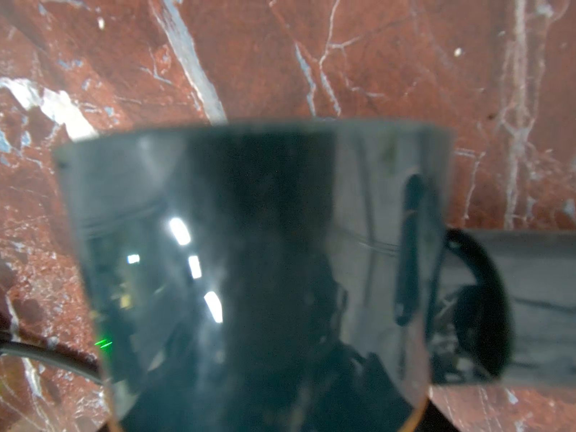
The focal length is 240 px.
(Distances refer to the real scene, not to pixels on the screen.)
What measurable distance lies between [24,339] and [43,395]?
0.105 feet

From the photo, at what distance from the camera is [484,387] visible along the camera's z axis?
9.4 cm

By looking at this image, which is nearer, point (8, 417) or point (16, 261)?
point (16, 261)

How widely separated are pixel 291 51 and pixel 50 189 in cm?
11.0

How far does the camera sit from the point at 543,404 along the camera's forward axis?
0.307 feet

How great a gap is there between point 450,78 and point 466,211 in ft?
0.131

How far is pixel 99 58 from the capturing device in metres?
0.085

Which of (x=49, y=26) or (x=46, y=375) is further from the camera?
(x=46, y=375)

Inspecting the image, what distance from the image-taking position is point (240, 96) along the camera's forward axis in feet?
0.270

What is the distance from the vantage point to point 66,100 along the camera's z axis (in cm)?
9.0

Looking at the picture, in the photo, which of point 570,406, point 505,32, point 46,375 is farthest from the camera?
point 46,375

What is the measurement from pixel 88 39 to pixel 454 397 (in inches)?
7.34

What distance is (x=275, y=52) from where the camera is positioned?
0.257 ft

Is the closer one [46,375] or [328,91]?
[328,91]

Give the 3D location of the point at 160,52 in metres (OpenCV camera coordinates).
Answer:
(-0.044, -0.053, 0.082)

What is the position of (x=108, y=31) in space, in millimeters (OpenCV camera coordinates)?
(-62, -60, 83)

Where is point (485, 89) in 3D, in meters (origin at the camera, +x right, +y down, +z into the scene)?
(0.059, -0.036, 0.074)

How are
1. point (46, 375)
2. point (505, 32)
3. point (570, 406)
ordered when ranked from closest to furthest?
point (505, 32), point (570, 406), point (46, 375)

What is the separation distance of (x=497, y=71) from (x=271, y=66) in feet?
0.223

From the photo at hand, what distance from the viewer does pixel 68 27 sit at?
0.084 m

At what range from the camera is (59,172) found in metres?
0.095

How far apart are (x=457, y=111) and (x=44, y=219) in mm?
164

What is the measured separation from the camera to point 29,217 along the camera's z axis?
10.3 cm
